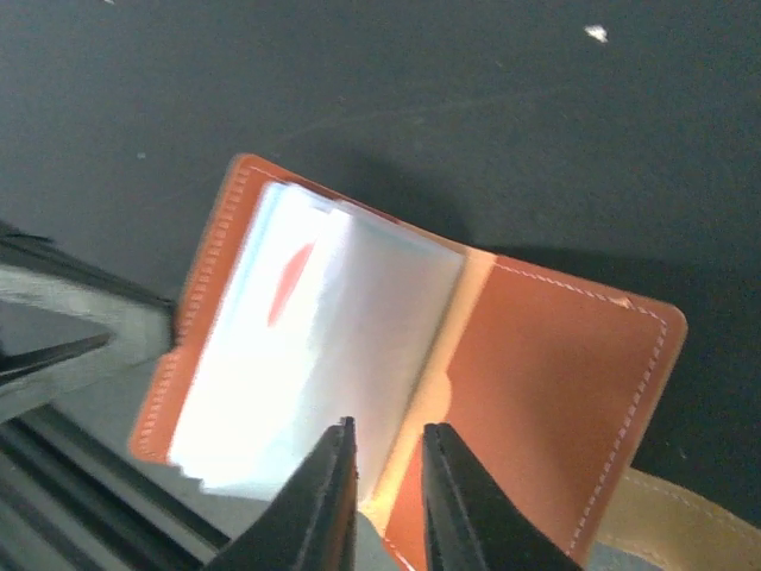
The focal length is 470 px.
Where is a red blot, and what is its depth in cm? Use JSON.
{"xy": [290, 281], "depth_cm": 13.0}
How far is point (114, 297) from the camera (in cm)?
13.1
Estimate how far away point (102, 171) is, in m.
0.248
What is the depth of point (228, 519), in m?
0.195
